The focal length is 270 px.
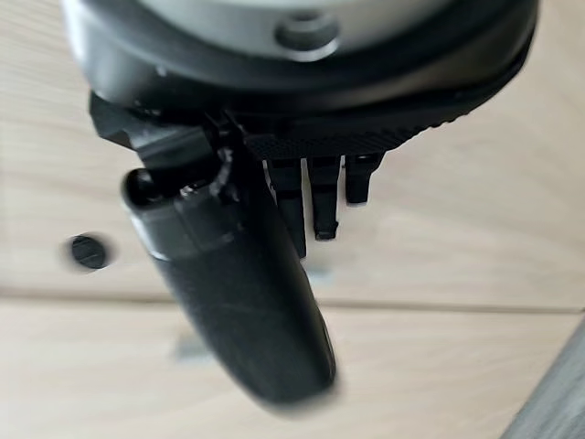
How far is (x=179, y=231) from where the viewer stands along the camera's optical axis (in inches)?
2.23

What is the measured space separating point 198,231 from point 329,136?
0.04 m

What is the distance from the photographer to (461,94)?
56mm

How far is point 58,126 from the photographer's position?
0.13 m

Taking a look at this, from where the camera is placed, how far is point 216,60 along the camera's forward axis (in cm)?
4.7

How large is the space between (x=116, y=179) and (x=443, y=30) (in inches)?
6.24

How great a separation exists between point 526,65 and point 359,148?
267 millimetres

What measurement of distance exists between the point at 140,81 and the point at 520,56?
0.247 ft

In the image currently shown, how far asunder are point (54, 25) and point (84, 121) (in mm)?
40

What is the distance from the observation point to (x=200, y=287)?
0.206 ft

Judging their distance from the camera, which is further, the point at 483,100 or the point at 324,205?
the point at 324,205

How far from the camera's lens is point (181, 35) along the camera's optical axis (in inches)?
1.76

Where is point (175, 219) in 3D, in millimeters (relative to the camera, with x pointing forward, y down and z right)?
(56, -2, -23)

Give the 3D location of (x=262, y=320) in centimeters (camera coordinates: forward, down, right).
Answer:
(6.9, 2.3, -0.7)

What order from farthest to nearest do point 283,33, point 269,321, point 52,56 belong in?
point 52,56 > point 269,321 > point 283,33

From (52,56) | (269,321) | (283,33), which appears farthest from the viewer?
(52,56)

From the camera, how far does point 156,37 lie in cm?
4.4

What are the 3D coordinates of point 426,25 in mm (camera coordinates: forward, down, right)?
(43, -31, 21)

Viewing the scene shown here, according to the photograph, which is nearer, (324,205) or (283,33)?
(283,33)

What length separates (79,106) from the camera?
5.32 inches

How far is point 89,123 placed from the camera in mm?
138

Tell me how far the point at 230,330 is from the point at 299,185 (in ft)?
0.35

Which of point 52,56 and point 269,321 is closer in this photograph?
point 269,321
